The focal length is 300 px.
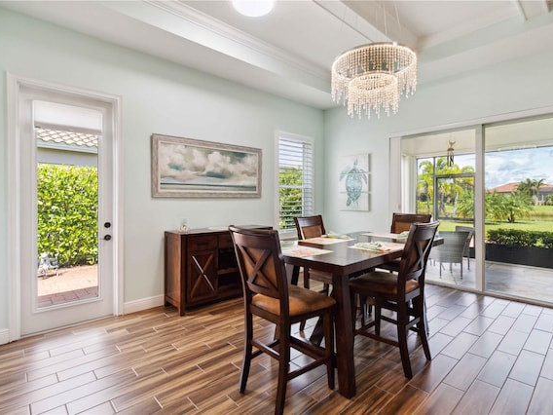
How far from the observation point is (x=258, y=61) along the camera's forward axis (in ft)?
12.3

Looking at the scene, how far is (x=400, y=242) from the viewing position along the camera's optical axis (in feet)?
9.49

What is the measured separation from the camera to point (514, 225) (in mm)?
3918

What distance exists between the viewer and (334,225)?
565 centimetres

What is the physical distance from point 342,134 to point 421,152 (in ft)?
4.64

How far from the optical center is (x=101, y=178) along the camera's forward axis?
324cm

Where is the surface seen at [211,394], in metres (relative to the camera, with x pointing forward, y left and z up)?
(1.96, 0.42, -1.21)

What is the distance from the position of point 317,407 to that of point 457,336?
5.54ft

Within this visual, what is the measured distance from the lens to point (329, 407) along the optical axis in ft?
5.94

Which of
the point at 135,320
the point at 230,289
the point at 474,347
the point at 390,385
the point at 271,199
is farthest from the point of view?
the point at 271,199

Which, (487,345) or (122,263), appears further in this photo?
(122,263)

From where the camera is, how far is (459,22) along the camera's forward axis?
11.3 ft

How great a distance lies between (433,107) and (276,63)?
7.75 feet

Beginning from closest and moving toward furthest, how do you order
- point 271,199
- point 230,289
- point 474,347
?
point 474,347
point 230,289
point 271,199

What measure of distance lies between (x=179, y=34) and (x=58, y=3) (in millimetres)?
995

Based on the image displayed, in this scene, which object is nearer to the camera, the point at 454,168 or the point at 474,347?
the point at 474,347

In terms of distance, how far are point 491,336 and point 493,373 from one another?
0.72 metres

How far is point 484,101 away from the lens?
3954 millimetres

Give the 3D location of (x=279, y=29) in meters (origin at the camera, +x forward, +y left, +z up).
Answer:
(3.42, -0.04, 2.01)

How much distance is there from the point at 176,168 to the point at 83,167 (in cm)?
98

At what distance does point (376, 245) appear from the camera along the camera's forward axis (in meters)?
2.56

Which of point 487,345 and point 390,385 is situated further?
point 487,345

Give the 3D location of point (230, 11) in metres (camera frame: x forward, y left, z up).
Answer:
(3.07, 0.47, 2.00)
